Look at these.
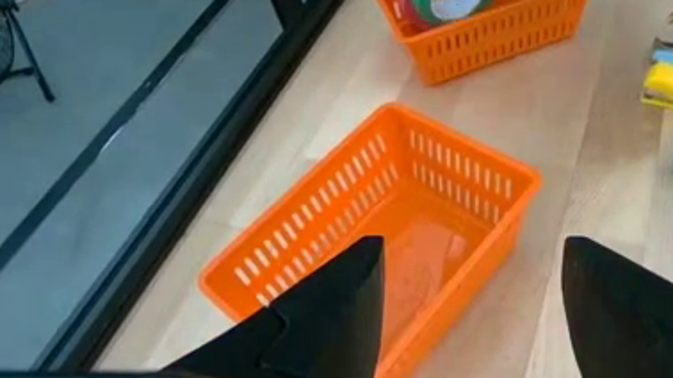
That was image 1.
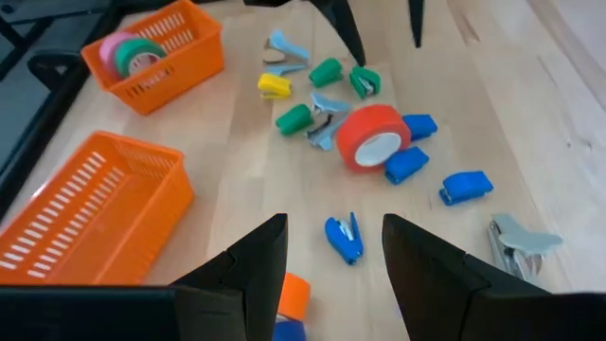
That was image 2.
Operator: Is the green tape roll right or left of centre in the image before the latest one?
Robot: right
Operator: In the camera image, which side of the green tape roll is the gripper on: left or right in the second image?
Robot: right
